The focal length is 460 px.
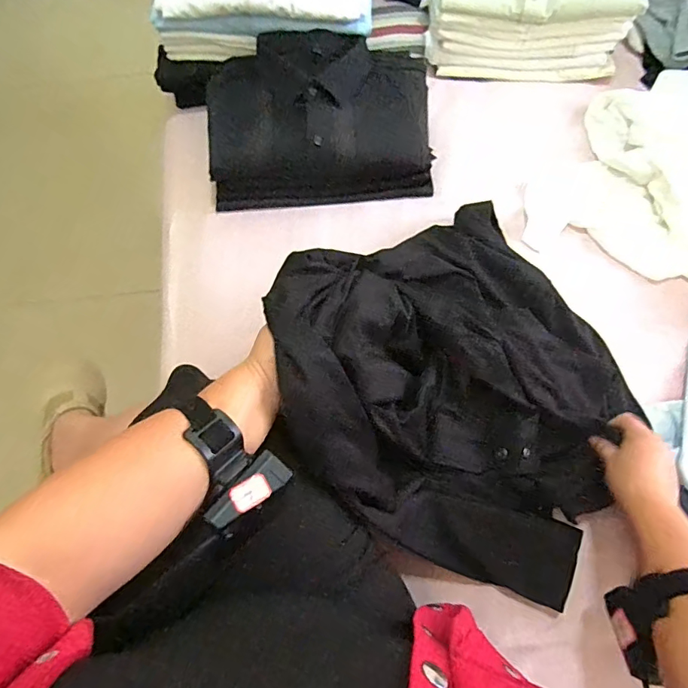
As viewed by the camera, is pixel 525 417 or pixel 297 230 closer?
pixel 525 417

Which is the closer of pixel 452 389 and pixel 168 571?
pixel 168 571

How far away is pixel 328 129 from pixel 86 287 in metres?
1.35

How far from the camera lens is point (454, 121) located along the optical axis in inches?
27.87

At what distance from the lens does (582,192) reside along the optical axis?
0.65 meters

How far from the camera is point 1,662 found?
0.23 meters

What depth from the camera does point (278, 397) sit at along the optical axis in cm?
39.7

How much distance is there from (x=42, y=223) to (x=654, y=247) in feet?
5.45

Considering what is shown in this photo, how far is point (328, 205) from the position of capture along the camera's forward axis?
66.8 centimetres

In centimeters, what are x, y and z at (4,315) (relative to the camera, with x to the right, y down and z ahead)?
(-102.8, -8.8, 140.1)

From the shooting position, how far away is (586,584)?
0.50 m

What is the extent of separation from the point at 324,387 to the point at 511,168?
467mm

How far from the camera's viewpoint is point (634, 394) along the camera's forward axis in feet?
1.87

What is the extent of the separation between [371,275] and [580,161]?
43.2cm

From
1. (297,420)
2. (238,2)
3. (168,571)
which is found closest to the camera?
(168,571)

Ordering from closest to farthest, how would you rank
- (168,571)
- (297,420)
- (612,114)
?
1. (168,571)
2. (297,420)
3. (612,114)

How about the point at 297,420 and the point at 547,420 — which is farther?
the point at 547,420

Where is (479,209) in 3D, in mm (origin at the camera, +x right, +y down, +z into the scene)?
(180, -178, 613)

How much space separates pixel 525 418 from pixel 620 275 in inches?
10.64

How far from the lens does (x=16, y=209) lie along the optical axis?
1394mm

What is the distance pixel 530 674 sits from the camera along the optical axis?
1.529 feet

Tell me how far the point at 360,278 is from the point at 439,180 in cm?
29.5

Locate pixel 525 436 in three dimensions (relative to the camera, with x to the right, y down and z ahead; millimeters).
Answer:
(201, 103, 513)
